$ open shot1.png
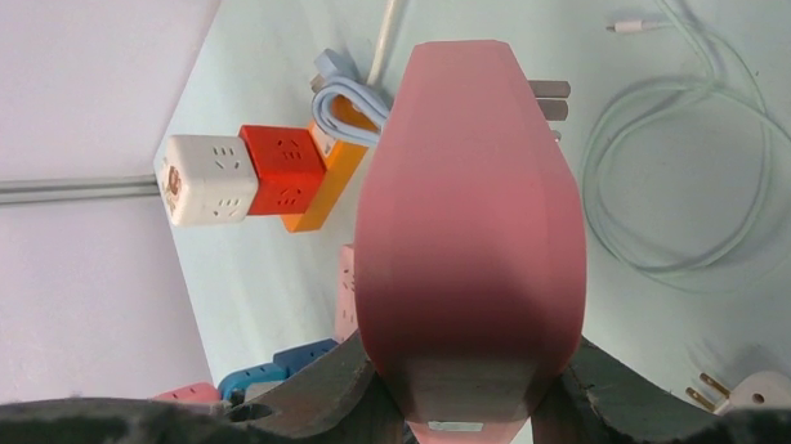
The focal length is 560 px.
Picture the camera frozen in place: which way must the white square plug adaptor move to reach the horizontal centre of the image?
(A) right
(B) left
A
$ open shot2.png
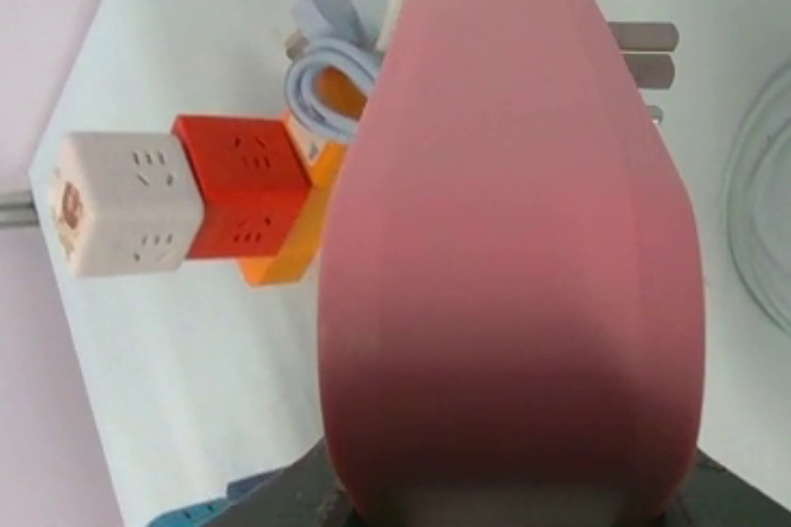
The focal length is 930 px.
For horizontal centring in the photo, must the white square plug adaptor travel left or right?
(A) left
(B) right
B
